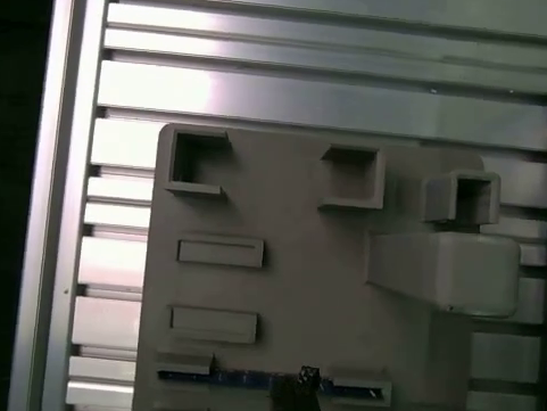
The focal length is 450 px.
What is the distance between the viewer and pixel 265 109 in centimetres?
30.6

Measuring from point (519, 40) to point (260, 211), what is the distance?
0.216 m

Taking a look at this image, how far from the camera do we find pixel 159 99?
304mm

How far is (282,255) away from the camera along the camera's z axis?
0.293 meters

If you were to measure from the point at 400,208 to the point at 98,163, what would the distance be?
20.4cm

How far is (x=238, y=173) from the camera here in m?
0.297

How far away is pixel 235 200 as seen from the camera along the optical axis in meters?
0.295

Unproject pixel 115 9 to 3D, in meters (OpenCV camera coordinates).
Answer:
(-0.108, -0.133, 0.307)

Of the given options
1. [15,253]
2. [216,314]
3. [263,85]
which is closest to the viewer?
[216,314]

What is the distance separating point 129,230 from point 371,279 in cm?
16.2

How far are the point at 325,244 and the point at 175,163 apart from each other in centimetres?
10.9

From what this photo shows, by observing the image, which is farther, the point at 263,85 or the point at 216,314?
the point at 263,85

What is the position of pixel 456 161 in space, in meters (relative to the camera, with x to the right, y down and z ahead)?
(0.124, -0.030, 0.306)

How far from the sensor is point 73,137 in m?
0.299

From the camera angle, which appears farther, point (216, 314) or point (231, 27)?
point (231, 27)

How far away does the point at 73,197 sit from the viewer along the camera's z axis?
0.972ft

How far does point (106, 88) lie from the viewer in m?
0.303

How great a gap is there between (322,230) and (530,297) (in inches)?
5.95

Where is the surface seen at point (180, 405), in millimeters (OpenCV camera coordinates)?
(-60, 129, 283)

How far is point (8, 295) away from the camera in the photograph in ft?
3.490

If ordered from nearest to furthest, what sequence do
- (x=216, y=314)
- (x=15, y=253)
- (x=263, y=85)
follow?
(x=216, y=314) < (x=263, y=85) < (x=15, y=253)

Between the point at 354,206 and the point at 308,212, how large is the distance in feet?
0.145
